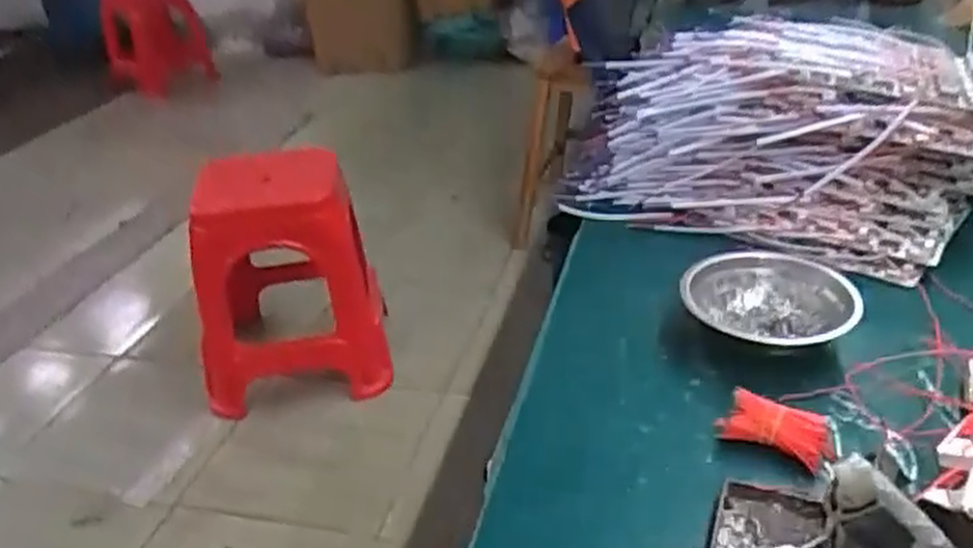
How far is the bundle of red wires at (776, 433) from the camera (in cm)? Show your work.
Endpoints: (720, 417), (835, 459)
Physical size ~ 7.9 cm
Size in pixels = sqrt((835 - 720)**2 + (459 - 417)**2) = 122 px
Focal length ~ 810 px
Distance from the camera = focal length * physical size / size in pixels = 810 * 7.9 / 122 = 52.5 cm
